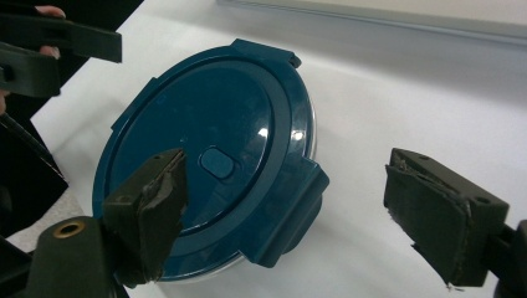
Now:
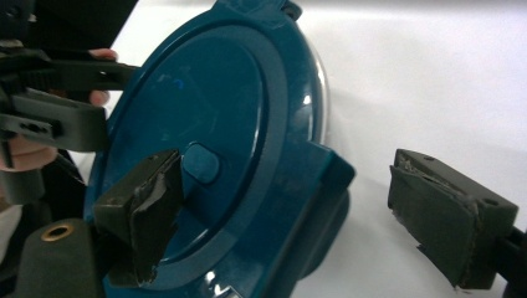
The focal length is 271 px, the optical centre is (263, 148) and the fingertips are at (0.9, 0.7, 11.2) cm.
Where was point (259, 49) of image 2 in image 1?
[268, 84]
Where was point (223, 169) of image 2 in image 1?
[236, 169]
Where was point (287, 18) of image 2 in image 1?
[290, 65]
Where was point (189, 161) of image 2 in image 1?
[206, 160]
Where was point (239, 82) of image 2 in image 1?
[253, 108]
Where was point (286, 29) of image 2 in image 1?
[290, 73]
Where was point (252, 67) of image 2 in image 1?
[263, 97]
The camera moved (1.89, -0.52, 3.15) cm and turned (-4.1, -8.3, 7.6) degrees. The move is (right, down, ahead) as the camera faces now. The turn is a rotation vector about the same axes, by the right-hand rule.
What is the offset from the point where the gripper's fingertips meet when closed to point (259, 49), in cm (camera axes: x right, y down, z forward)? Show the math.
In image 1: (268, 84)
Lens distortion: small
With the camera's turn undone = (268, 84) rotated by (4.1, 8.3, -7.6) degrees = (298, 60)
Parallax in x = 298 − 259 = 39 px
Pixels from centre = 298 − 263 = 35 px
Depth = (focal length × move right − pixels from centre × move ahead) ÷ parallax = (271 × 1.89 − 35 × 3.15) ÷ 39 = (512.19 − 110.25) ÷ 39 = 401.94 ÷ 39 = 10.3 cm
Right of the camera = (x − centre x) × depth ÷ focal length = (259 − 263) × 10.3 ÷ 271 = -0.2 cm
Down from the camera = (y − centre y) × depth ÷ focal length = (49 − 148) × 10.3 ÷ 271 = -3.8 cm
From the fingertips = (right, down, depth) − fingertips = (-0.2, -3.8, 10.3) − (0.9, 0.7, 11.2) = (-1.1, -4.5, -0.9) cm
Would closing now pinch that exact spot? no
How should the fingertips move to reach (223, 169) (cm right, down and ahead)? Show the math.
In image 1: (236, 169)
Lens distortion: small
With the camera's turn undone = (236, 169) rotated by (4.1, 8.3, -7.6) degrees = (277, 150)
Parallax in x = 277 − 223 = 54 px
Pixels from centre = 277 − 263 = 14 px
Depth = (focal length × move right − pixels from centre × move ahead) ÷ parallax = (271 × 1.89 − 14 × 3.15) ÷ 54 = (512.19 − 44.1) ÷ 54 = 468.09 ÷ 54 = 8.7 cm
Right of the camera = (x − centre x) × depth ÷ focal length = (223 − 263) × 8.7 ÷ 271 = -1.3 cm
Down from the camera = (y − centre y) × depth ÷ focal length = (169 − 148) × 8.7 ÷ 271 = 0.7 cm
From the fingertips = (right, down, depth) − fingertips = (-1.3, 0.7, 8.7) − (0.9, 0.7, 11.2) = (-2.2, 0.0, -2.5) cm
Would closing now pinch that exact spot? maybe
